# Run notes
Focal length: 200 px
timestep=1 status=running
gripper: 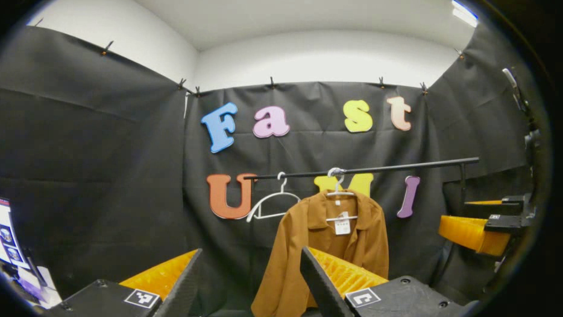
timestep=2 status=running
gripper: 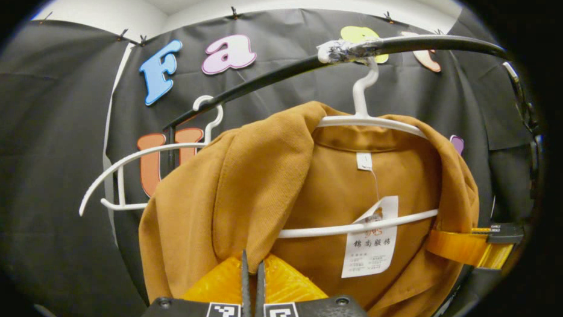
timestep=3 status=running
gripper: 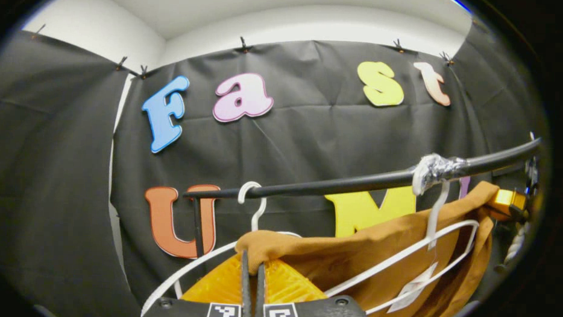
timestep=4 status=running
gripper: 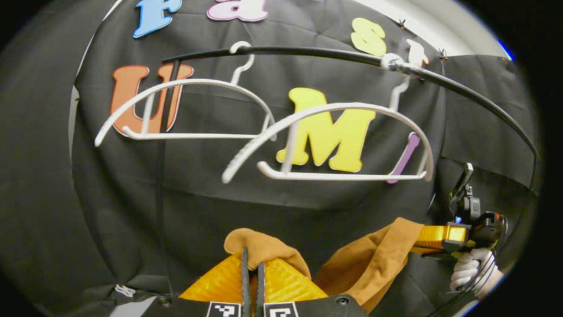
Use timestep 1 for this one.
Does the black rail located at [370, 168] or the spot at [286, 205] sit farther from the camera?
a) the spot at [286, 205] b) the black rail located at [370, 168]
a) the spot at [286, 205]
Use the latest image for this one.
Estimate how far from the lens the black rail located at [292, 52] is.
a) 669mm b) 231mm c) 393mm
b) 231mm
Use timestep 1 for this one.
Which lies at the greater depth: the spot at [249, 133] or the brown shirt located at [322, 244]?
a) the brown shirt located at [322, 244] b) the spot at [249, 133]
b) the spot at [249, 133]
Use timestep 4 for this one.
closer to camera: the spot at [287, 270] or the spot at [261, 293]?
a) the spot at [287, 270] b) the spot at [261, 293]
b) the spot at [261, 293]
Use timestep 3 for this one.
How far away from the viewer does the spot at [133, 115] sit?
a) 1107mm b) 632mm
b) 632mm
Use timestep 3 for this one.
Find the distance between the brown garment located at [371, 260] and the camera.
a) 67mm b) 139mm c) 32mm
b) 139mm
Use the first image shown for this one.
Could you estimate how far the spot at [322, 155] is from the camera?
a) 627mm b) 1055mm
b) 1055mm
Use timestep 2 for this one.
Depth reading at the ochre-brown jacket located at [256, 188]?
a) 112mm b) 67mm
a) 112mm
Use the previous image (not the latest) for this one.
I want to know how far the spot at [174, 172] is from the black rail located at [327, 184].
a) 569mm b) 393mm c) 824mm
a) 569mm
